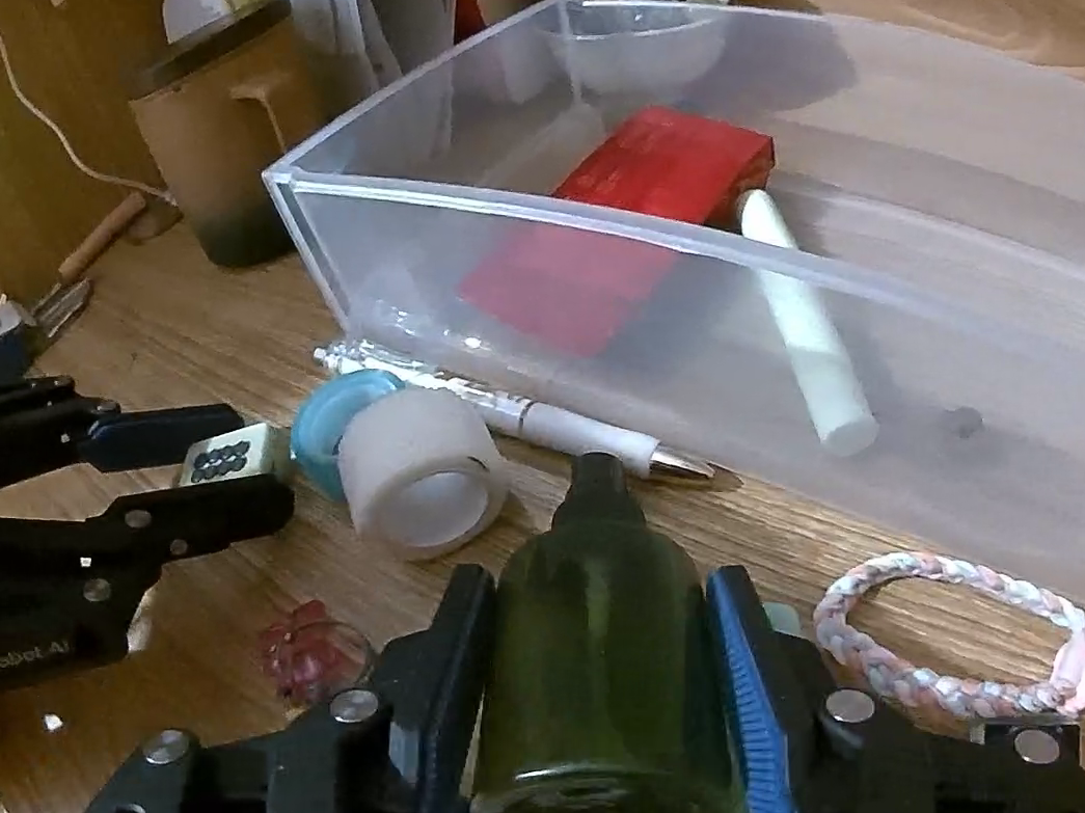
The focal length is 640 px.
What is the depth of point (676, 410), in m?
0.16
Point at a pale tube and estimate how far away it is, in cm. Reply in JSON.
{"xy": [822, 368], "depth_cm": 11.7}
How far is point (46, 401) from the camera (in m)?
0.15
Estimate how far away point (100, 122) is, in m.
0.30
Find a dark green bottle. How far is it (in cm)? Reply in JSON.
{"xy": [603, 733], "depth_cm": 8.0}
